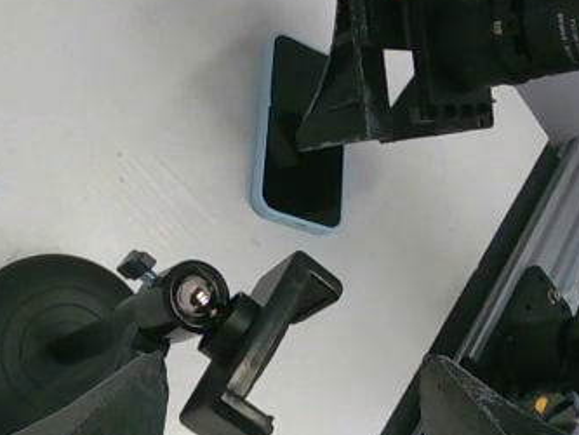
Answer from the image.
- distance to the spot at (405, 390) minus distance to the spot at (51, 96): 10.0 centimetres
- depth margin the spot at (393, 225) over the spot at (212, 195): 9.3 centimetres
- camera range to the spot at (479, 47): 39.4 centimetres
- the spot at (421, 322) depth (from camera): 55.0 centimetres
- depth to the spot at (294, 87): 52.7 centimetres
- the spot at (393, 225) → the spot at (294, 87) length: 13.6 centimetres
